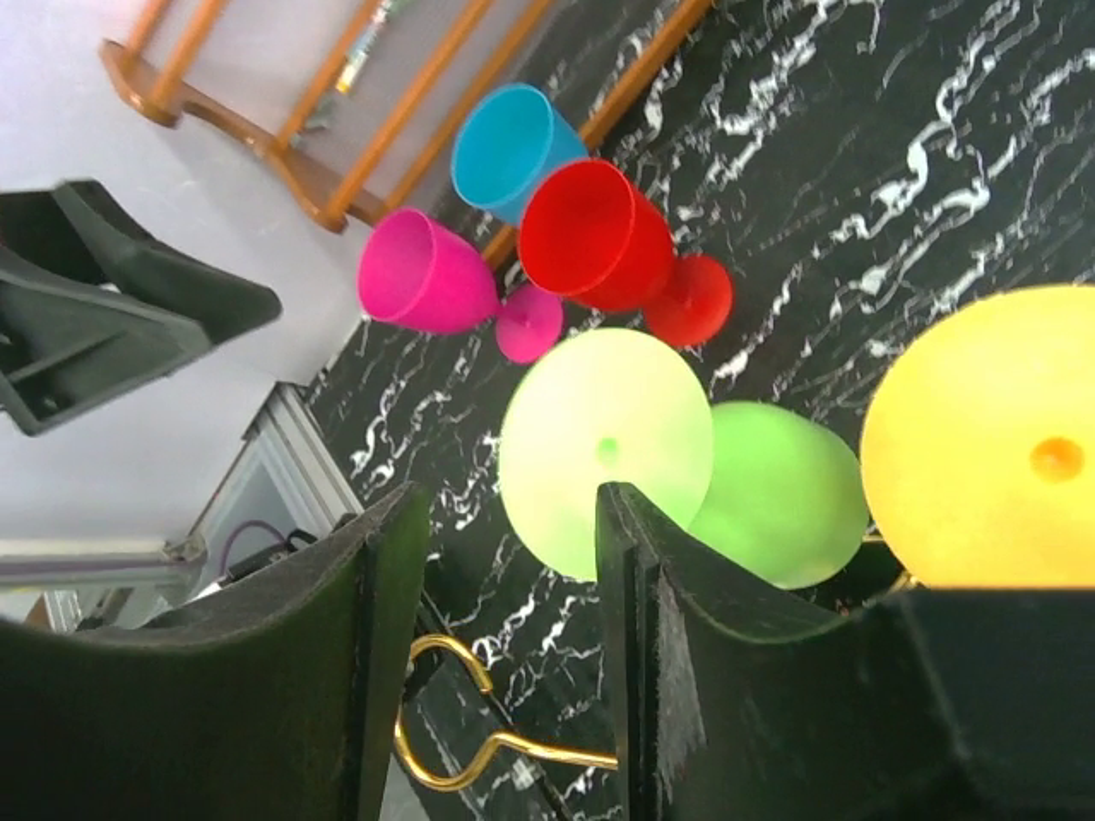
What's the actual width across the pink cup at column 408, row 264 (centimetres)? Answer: approx. 10.3 centimetres
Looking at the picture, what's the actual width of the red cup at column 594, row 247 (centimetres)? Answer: approx. 9.6 centimetres
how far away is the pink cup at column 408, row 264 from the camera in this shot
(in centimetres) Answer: approx. 52.5 centimetres
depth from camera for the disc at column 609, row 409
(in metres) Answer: approx. 0.200 metres
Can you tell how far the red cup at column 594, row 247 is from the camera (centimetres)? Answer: approx. 45.4 centimetres
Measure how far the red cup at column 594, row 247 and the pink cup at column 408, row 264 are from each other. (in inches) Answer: approx. 6.2 inches
